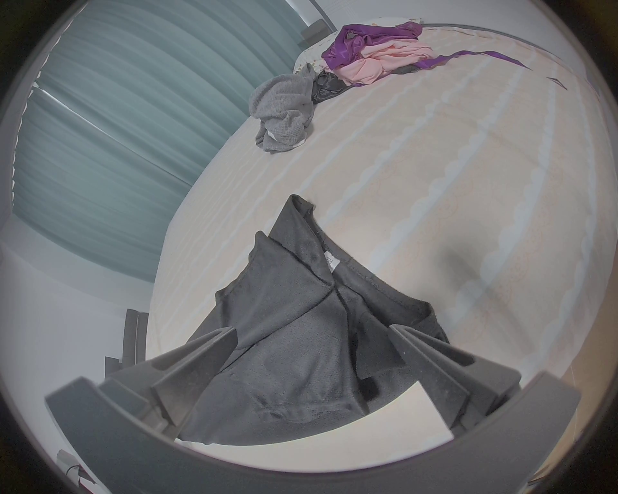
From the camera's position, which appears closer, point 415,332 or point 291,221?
point 415,332

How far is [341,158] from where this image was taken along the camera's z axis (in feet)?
0.718

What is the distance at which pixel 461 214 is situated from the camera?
0.357 ft

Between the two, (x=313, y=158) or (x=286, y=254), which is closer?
(x=286, y=254)

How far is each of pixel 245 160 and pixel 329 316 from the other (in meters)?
0.499

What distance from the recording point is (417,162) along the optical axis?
15.0 centimetres

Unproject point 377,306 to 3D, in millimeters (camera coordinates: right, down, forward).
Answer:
(55, 48, 123)

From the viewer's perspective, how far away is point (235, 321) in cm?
21.0

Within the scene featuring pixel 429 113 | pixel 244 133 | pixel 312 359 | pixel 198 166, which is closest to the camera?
pixel 312 359

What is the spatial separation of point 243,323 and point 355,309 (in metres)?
0.151

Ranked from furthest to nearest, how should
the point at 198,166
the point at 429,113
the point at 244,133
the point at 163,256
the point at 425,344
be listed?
1. the point at 198,166
2. the point at 163,256
3. the point at 244,133
4. the point at 429,113
5. the point at 425,344

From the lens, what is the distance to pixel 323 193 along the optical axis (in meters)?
0.212

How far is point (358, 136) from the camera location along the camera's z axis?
21.6 centimetres

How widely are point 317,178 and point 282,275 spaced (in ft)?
0.470

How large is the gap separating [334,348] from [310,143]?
0.318 meters

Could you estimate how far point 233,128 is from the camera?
113.4 cm

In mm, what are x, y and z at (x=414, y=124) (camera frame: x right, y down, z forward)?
(140, -162, 166)

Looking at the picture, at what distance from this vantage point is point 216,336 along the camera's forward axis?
0.231 ft

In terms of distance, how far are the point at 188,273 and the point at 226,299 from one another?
261 millimetres

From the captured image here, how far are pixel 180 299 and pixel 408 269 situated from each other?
52.8 centimetres

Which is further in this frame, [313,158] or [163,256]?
[163,256]

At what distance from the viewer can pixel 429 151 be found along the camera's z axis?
14.4 cm

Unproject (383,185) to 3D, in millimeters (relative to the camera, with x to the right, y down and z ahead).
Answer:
(82, -67, 166)
